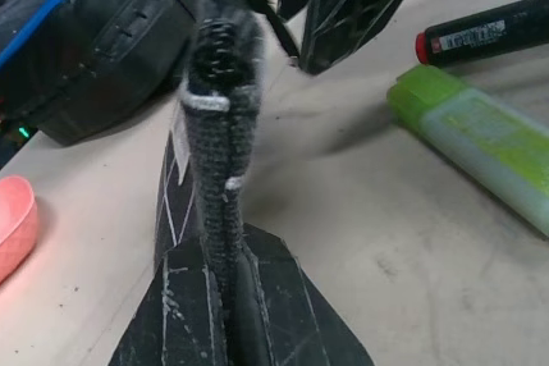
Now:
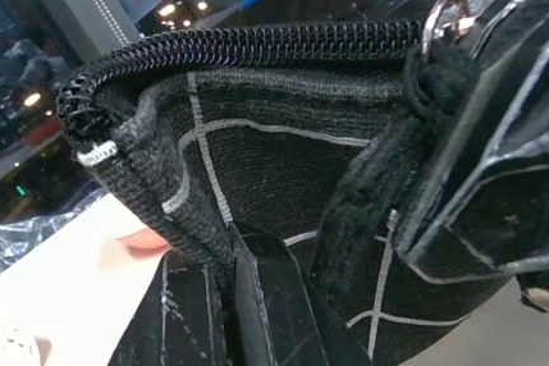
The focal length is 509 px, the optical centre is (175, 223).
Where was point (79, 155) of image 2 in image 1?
moved
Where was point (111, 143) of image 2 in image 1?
moved
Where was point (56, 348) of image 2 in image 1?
out of view
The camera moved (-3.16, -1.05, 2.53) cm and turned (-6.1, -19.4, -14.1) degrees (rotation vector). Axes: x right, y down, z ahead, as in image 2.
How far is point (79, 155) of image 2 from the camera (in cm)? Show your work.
In image 1: it moved, so can't triangulate
Estimated depth ≈ 7.2 cm
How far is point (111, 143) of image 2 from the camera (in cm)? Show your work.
In image 1: it moved, so can't triangulate
Estimated depth ≈ 7.2 cm
